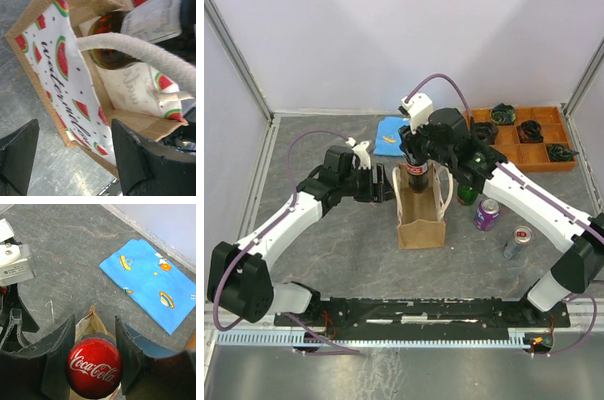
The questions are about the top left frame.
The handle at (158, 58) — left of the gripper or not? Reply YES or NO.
NO.
